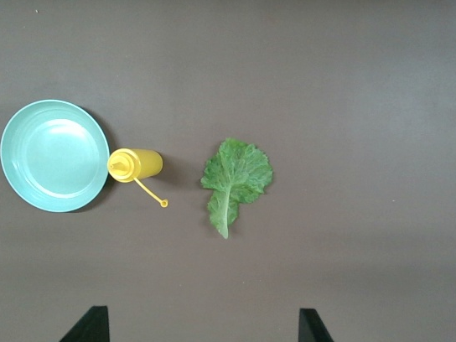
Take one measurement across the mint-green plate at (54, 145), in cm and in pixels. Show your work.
Actual span ≈ 19.9 cm
Edges: (54, 100), (54, 211)
Span in pixels = 211 - 100 = 111 px
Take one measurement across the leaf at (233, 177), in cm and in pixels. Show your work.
Actual span ≈ 14.1 cm
Edges: (208, 210), (257, 148)
Span in pixels = sqrt((257 - 208)^2 + (210 - 148)^2) = 79 px
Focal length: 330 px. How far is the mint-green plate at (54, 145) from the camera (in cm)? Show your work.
Depth = focal length * actual span / span in pixels = 330 * 19.9 / 111 = 59.2 cm
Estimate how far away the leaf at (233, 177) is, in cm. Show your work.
Depth = focal length * actual span / span in pixels = 330 * 14.1 / 79 = 58.9 cm
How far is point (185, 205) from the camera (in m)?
0.604
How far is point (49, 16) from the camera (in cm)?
56.3
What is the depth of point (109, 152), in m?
0.572
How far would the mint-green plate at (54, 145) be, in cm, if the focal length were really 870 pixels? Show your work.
Depth = focal length * actual span / span in pixels = 870 * 19.9 / 111 = 156.0 cm
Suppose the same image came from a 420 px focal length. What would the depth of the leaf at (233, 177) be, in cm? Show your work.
Depth = focal length * actual span / span in pixels = 420 * 14.1 / 79 = 75.0 cm
